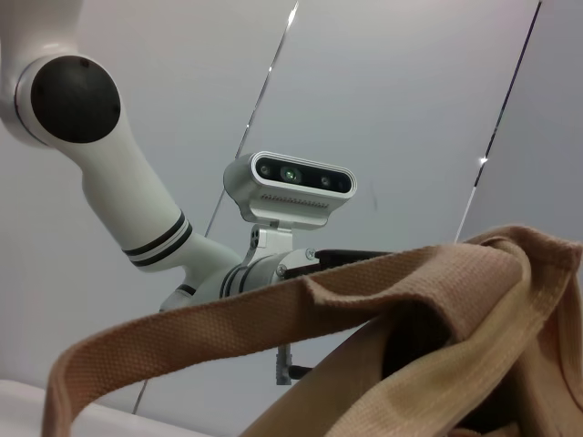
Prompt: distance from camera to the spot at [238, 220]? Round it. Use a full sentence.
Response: The scene depth at the spot at [238, 220] is 32 in.

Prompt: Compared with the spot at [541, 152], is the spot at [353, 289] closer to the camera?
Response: yep

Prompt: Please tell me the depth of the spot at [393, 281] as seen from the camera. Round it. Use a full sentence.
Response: The camera is separated from the spot at [393, 281] by 8 in.

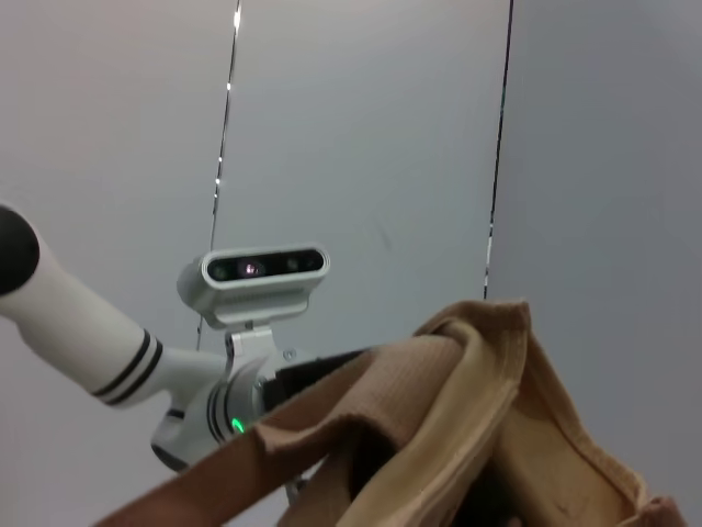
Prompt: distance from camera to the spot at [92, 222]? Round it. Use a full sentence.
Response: The scene depth at the spot at [92, 222] is 31 in.

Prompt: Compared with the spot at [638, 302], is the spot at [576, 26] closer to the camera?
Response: nope

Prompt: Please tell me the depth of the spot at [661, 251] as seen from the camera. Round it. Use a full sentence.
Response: The camera is separated from the spot at [661, 251] by 26 in.

